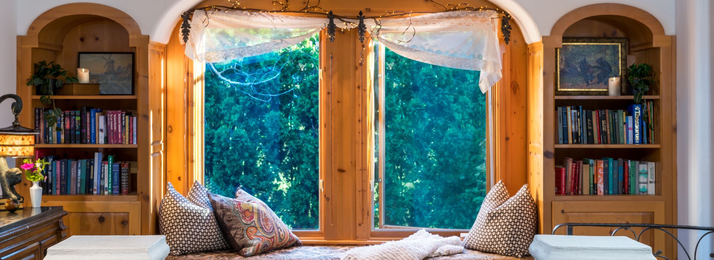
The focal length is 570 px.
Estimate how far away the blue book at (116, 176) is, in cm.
364.8
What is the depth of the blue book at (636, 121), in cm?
368.0
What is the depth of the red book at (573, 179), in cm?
372.9
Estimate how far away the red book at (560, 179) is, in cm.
372.5
